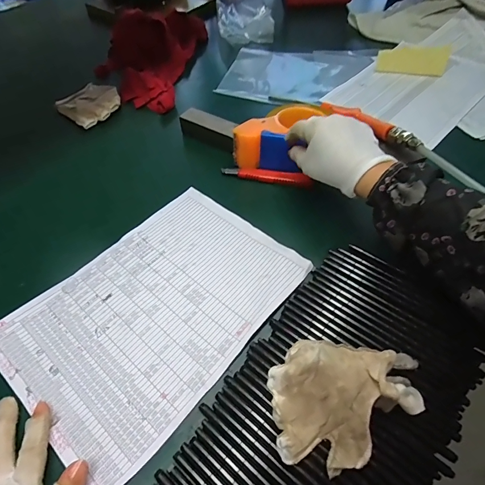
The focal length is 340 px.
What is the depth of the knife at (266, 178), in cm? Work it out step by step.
Opposite edges: (221, 171), (312, 181)
True size across the view: about 12.6 cm
Size in pixels = sqrt((312 - 221)^2 + (181 - 171)^2) = 92 px
Distance from the camera = focal length * true size / size in pixels = 340 * 12.6 / 92 = 46.6 cm
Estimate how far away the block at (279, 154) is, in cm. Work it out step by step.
Opposite edges: (279, 134), (279, 171)
True size across the view: about 5.0 cm
Size in pixels = 171 - 134 = 37 px
Distance from the camera = focal length * true size / size in pixels = 340 * 5.0 / 37 = 45.9 cm
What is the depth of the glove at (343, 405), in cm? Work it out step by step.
Opposite edges: (271, 406), (424, 406)
True size across the view: about 12.4 cm
Size in pixels = 424 - 271 = 153 px
Distance from the camera = focal length * true size / size in pixels = 340 * 12.4 / 153 = 27.6 cm
